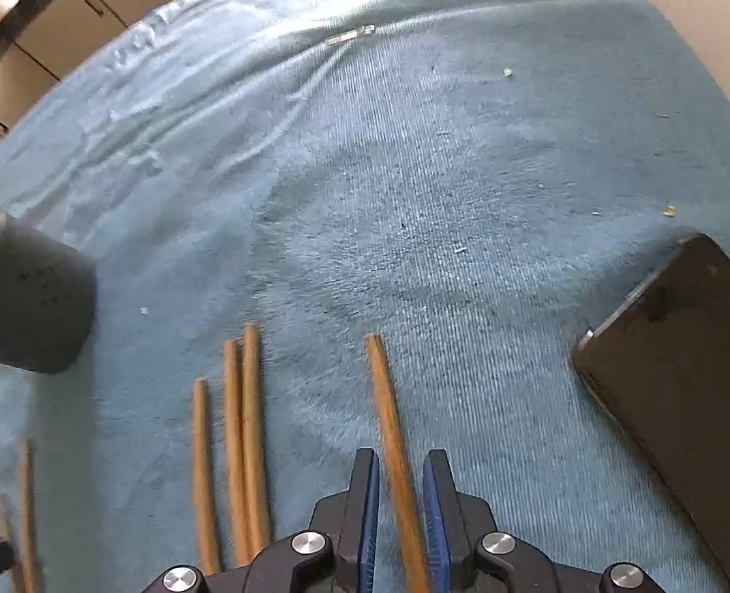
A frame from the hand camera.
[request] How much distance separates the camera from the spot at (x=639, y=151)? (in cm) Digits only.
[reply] 14.3
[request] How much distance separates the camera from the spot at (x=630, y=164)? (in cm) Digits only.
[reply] 14.2
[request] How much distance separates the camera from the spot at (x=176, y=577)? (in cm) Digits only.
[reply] 6.2
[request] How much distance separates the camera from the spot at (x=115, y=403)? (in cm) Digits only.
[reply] 17.6
